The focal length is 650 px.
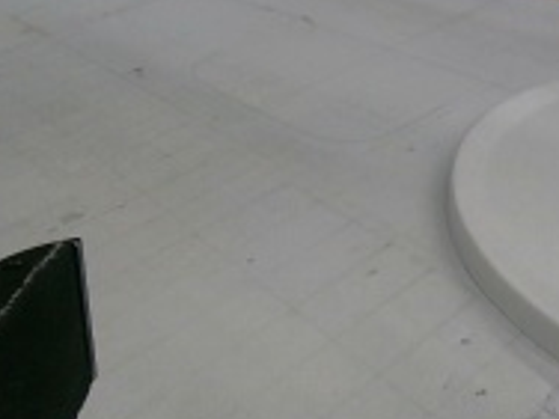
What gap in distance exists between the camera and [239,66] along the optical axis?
38.2 cm

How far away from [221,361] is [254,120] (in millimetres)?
156

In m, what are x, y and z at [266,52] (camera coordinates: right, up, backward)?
(-0.008, 0.094, -0.395)

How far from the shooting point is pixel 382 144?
11.64 inches

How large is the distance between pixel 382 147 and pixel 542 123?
6.8 cm

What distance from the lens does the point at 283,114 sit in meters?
0.33

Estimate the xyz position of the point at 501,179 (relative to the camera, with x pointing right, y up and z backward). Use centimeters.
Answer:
(8.4, 1.1, -24.5)

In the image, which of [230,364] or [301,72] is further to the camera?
[301,72]

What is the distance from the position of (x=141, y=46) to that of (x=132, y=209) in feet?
0.60

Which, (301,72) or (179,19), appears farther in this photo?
(179,19)

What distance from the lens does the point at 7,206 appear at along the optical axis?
28.2cm

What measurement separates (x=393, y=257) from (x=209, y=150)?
11.3 cm

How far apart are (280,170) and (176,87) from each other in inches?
4.31

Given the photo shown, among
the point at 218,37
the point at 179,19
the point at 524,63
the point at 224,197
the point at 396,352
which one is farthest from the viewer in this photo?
the point at 179,19

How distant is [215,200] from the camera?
0.27m

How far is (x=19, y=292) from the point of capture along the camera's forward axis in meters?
0.08

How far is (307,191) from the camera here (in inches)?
10.63

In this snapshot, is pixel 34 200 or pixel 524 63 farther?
pixel 524 63

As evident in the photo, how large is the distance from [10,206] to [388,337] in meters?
0.18

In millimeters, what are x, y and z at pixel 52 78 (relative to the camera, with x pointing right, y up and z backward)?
(-136, 78, -392)

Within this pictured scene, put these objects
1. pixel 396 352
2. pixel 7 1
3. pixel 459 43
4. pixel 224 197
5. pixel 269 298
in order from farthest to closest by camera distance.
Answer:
pixel 7 1 > pixel 459 43 > pixel 224 197 > pixel 269 298 > pixel 396 352

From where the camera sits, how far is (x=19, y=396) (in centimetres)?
7.8

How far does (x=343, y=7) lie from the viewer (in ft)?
1.47
